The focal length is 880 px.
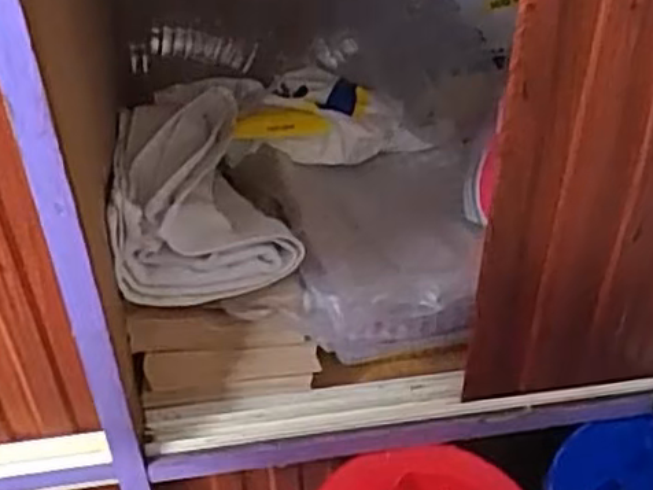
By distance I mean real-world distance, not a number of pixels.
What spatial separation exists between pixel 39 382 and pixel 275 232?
176mm

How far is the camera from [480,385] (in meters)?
0.608

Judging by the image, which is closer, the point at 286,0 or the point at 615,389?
the point at 615,389

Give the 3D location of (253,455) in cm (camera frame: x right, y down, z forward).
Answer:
(-5.0, 14.2, 59.9)

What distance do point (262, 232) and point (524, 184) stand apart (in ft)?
0.551

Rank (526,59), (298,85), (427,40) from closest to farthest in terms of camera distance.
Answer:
(526,59) < (298,85) < (427,40)

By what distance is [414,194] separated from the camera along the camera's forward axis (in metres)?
0.691

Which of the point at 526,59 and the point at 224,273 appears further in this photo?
the point at 224,273

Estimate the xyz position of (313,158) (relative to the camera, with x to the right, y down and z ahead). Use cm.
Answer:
(-1.0, -6.7, 67.9)

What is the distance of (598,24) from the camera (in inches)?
16.46

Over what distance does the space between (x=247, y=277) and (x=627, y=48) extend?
26.8 centimetres

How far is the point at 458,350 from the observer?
648 millimetres

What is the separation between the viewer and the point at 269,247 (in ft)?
1.847

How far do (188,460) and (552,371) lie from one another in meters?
0.254

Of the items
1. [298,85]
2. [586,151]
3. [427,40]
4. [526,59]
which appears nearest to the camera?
[526,59]

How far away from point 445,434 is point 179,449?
0.183 m

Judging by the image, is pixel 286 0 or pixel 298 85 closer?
pixel 298 85

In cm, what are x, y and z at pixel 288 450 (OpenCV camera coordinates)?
(-2.6, 14.0, 60.0)

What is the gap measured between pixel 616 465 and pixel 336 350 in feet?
0.701

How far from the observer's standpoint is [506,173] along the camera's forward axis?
1.589ft

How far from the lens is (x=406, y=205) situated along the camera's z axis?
0.681 m

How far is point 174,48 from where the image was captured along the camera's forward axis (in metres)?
0.716

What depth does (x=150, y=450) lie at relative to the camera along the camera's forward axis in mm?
585
